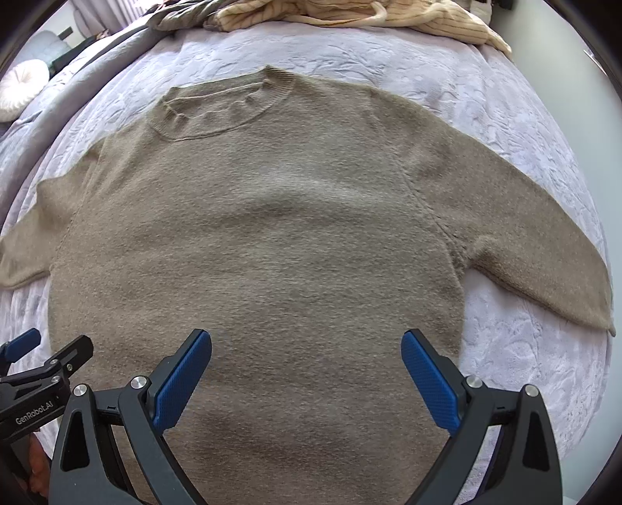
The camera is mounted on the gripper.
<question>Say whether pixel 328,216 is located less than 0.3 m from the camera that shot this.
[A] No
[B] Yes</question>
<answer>B</answer>
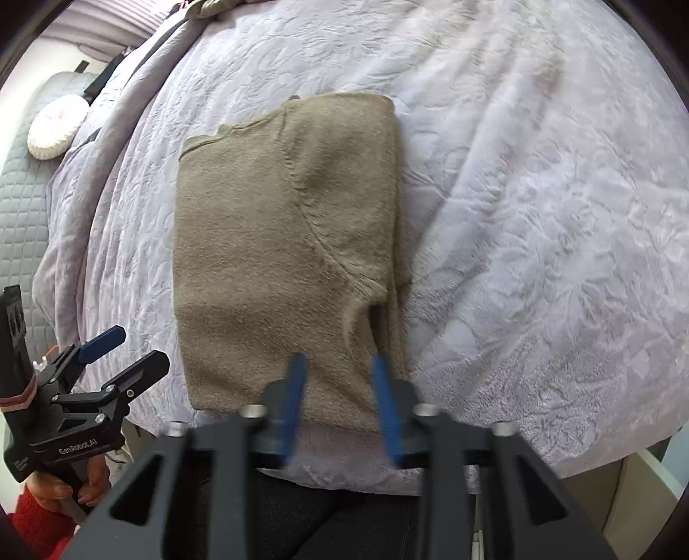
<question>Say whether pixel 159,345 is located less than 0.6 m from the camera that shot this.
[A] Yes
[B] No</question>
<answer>A</answer>
